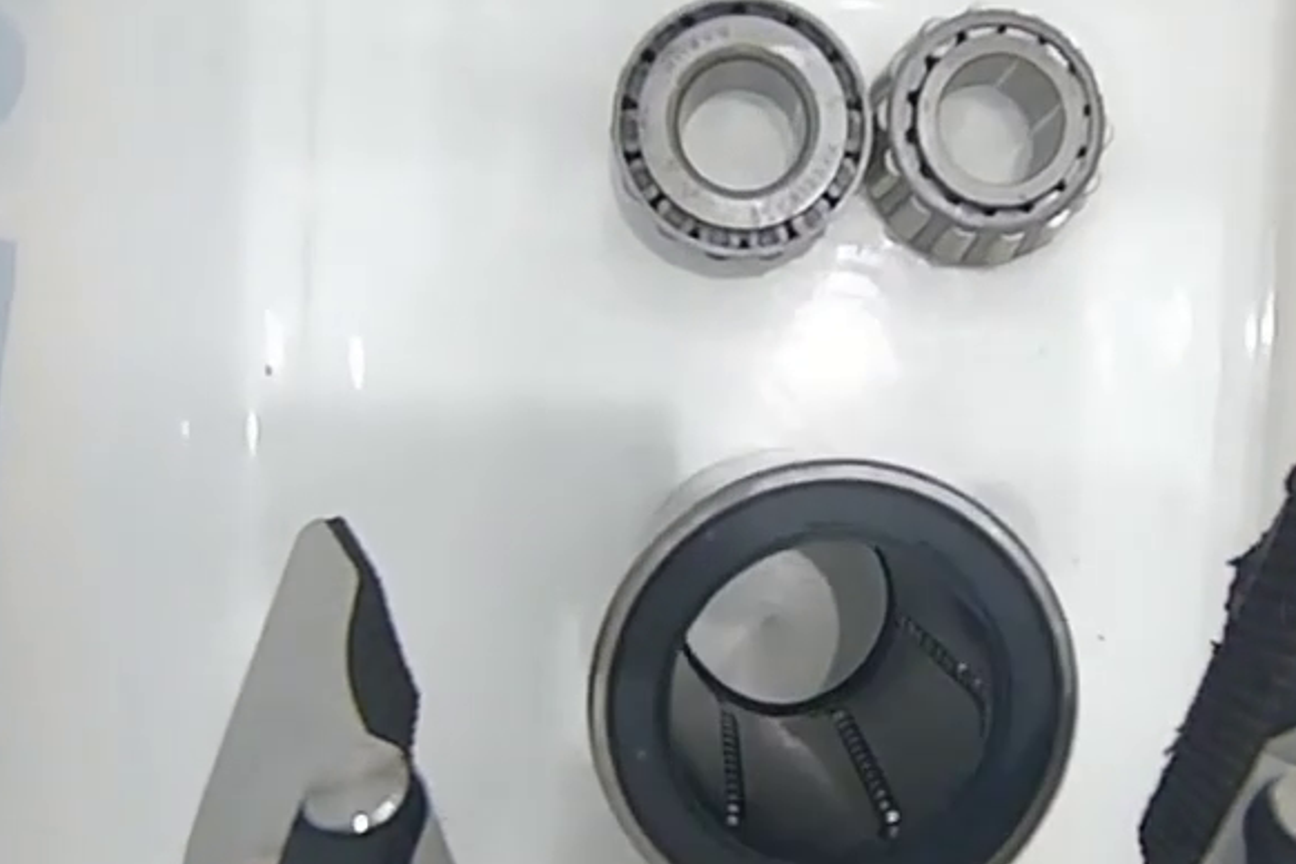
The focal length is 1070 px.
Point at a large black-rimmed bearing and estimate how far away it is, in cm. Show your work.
Pixel: (965, 758)
Opposite edges: (593, 686), (1071, 710)
Size in pixels = √((1071 − 593)² + (710 − 686)²) = 479 px
Real size ≈ 5.1 cm
Distance from the camera = focal length × real size ÷ size in pixels = 1070 × 5.1 ÷ 479 = 11.4 cm
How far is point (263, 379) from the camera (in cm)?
16.9
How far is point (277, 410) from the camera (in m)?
0.17
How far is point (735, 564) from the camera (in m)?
0.11
